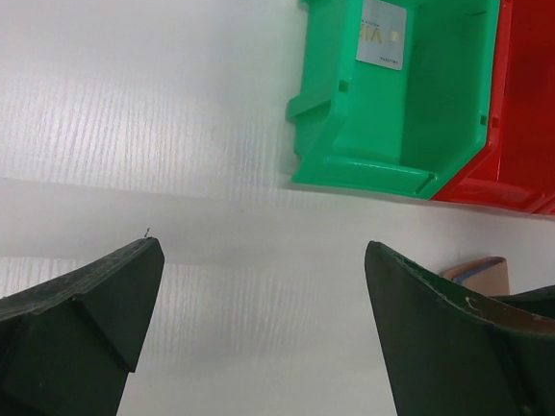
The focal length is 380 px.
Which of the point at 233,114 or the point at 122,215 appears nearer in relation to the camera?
the point at 122,215

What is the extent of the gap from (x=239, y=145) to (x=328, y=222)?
0.310 ft

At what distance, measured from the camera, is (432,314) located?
0.084 m

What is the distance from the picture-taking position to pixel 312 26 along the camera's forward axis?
0.917ft

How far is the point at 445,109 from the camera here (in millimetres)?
283

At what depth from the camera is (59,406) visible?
0.265 feet

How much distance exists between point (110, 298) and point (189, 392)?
20.0 cm

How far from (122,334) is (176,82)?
195mm

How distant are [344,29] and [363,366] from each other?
26.6cm

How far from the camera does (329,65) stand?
9.21 inches

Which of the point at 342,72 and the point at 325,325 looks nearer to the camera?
the point at 342,72

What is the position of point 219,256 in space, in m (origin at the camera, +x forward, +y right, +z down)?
(0.275, -0.042, 0.035)

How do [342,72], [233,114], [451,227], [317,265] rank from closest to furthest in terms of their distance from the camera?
[342,72] < [233,114] < [317,265] < [451,227]

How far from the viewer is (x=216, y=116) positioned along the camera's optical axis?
270 millimetres

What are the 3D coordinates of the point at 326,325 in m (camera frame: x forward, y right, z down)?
(0.309, 0.040, 0.096)

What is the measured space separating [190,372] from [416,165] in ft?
0.772

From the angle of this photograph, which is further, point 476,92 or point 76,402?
point 476,92

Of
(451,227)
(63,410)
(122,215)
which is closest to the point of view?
(63,410)

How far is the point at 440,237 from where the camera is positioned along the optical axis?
349 millimetres

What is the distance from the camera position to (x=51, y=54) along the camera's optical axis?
23.1 centimetres

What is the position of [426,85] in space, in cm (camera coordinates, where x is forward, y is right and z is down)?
(30.6, 12.2, -10.0)

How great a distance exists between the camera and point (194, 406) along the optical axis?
0.895 feet

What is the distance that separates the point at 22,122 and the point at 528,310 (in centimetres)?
35.7
